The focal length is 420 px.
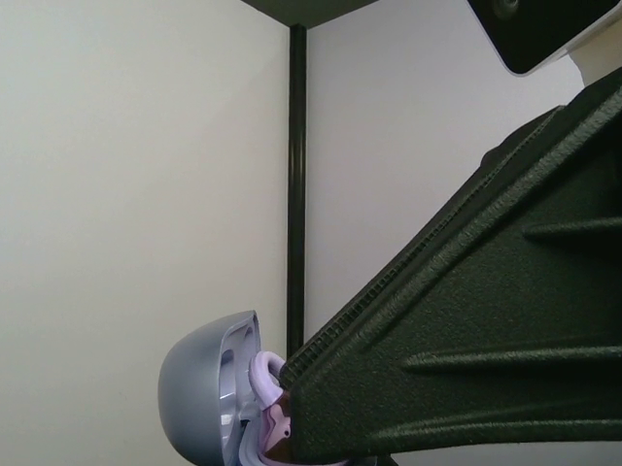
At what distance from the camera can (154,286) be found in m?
0.703

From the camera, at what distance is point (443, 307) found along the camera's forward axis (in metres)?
0.074

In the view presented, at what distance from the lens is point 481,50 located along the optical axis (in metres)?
0.694

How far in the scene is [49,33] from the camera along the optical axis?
0.578m

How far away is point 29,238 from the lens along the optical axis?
1.854 feet

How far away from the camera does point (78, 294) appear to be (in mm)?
613

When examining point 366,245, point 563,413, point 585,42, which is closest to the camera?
point 563,413

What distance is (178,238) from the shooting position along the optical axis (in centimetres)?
73.6

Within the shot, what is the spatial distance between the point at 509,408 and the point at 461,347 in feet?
0.043

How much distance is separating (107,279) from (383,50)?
0.643 m

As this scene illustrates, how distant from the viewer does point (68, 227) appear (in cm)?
60.1

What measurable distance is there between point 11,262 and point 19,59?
27.0cm

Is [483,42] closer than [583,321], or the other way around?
[583,321]

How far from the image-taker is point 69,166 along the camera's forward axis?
60.2 centimetres

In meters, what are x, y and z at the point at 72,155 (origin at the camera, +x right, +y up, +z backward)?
(-0.346, 0.112, -0.605)

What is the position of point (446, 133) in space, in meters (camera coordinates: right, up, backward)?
(0.232, 0.171, -0.729)

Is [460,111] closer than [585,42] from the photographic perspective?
No

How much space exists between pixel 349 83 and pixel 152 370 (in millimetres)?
661

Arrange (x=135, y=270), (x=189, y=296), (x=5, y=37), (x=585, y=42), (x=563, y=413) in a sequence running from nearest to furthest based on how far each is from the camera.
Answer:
(x=563, y=413)
(x=585, y=42)
(x=5, y=37)
(x=135, y=270)
(x=189, y=296)

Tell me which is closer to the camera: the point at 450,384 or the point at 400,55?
the point at 450,384

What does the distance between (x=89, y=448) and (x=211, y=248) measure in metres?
0.370

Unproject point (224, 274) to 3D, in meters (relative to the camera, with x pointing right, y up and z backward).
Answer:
(-0.167, -0.080, -0.816)

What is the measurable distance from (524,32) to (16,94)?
0.637 m
